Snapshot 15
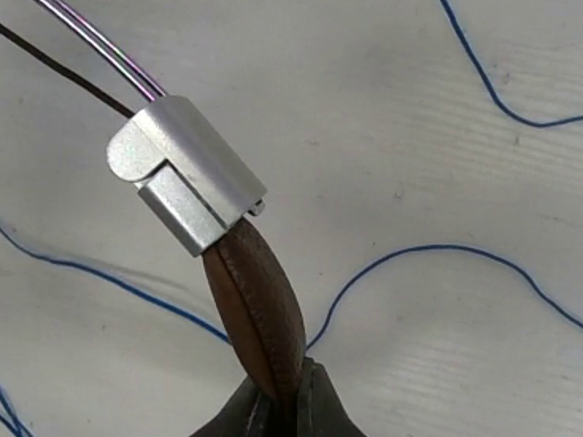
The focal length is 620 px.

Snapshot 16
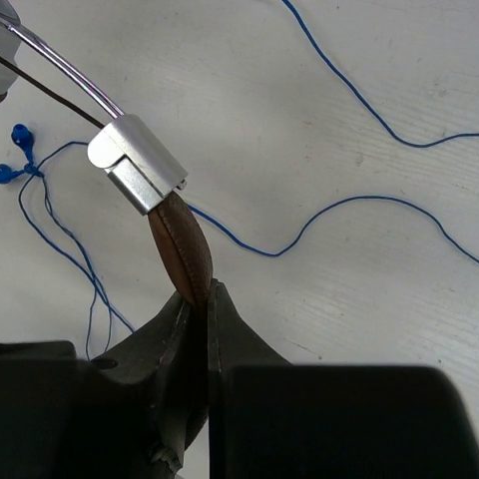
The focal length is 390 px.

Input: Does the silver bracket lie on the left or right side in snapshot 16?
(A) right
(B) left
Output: B
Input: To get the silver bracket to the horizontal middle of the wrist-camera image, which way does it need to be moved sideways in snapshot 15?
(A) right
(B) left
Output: A
